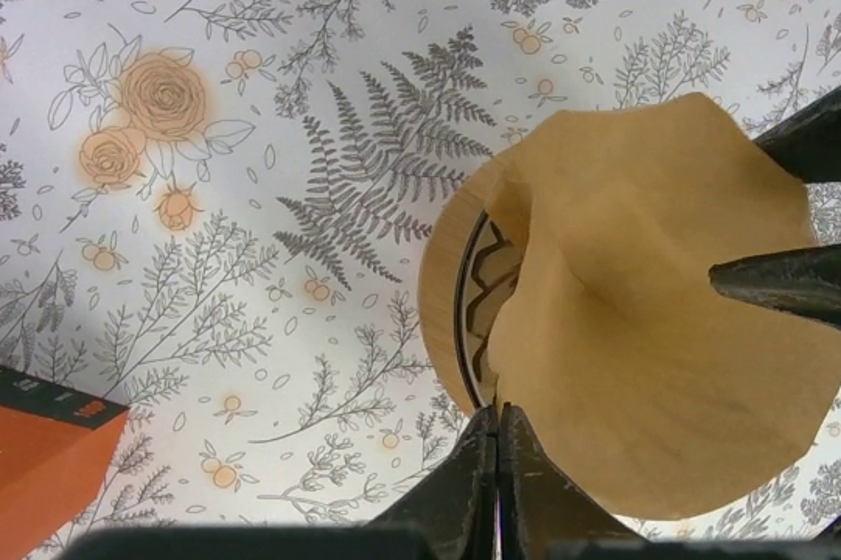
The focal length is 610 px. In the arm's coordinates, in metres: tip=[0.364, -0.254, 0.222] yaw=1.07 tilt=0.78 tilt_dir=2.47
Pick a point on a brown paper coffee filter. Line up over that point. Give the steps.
Brown paper coffee filter: pixel (672, 395)
Spot straight below the gripper: (440, 341)
Error right in the image ≈ 0.057 m
Error up in the image ≈ -0.001 m
Image right, in the arm's axes = (cos(yaw), sin(yaw)) = (cos(1.07), sin(1.07)) = (0.480, 0.877)
Image up, in the arm's axes = (-sin(yaw), cos(yaw)) = (-0.877, 0.480)
Move = error right * image right + error up * image up = 0.057 * (0.480, 0.877) + (-0.001) * (-0.877, 0.480) = (0.028, 0.050) m
Target = tip + move = (0.364, -0.254) + (0.028, 0.050) = (0.392, -0.204) m
Length of the move = sqrt(0.028^2 + 0.050^2) = 0.057 m
Lined up before the move (within 0.02 m)? 0.057 >= 0.02, so no
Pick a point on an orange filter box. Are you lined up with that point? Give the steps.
Orange filter box: pixel (59, 433)
Spot straight below the gripper: (440, 341)
Error right in the image ≈ -0.174 m
Error up in the image ≈ -0.032 m
Image right, in the arm's axes = (cos(yaw), sin(yaw)) = (cos(1.07), sin(1.07)) = (0.480, 0.877)
Image up, in the arm's axes = (-sin(yaw), cos(yaw)) = (-0.877, 0.480)
Move = error right * image right + error up * image up = -0.174 * (0.480, 0.877) + (-0.032) * (-0.877, 0.480) = (-0.055, -0.168) m
Target = tip + move = (0.364, -0.254) + (-0.055, -0.168) = (0.309, -0.422) m
Length of the move = sqrt((-0.055)^2 + (-0.168)^2) = 0.177 m
Lined up (within 0.02 m)? 0.177 >= 0.02, so no
